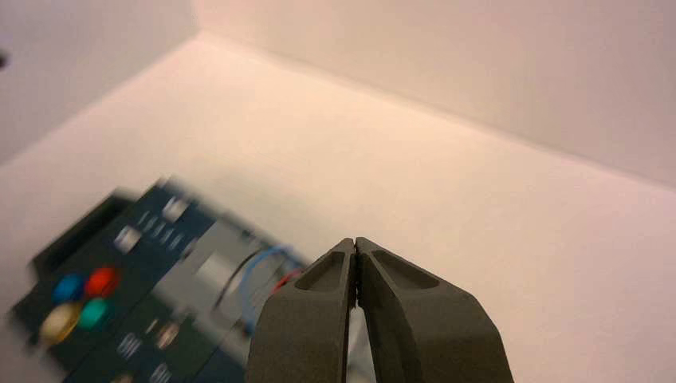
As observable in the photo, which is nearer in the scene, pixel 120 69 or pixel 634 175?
pixel 634 175

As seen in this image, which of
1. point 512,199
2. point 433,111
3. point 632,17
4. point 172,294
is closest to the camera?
point 172,294

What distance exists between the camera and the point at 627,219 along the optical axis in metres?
0.474

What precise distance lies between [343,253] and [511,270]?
1.313ft

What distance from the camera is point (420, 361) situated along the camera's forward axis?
2.69 inches

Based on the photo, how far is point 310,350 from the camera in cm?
6.9

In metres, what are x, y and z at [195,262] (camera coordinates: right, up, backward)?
(-0.152, -0.078, -0.364)

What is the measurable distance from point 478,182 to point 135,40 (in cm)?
73.4

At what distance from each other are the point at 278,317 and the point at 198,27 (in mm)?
915

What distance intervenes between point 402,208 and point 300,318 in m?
0.442

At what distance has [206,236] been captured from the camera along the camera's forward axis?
38.2cm

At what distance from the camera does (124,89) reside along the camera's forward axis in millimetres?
710

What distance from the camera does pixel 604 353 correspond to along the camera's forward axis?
376mm

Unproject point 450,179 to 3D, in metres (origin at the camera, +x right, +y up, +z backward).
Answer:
(0.179, 0.015, -0.531)

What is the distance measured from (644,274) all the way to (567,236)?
0.093m

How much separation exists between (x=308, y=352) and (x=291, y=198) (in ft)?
1.501

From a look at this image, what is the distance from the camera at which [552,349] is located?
38.0 centimetres

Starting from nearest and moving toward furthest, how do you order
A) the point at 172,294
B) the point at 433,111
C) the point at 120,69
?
the point at 172,294 → the point at 433,111 → the point at 120,69

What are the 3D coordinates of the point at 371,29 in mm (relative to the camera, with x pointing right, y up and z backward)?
(60, 271, -571)

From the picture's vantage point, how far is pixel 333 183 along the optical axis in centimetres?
53.7

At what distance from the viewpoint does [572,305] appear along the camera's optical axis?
16.08 inches

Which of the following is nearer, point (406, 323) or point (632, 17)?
point (406, 323)

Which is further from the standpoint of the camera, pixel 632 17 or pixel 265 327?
pixel 632 17
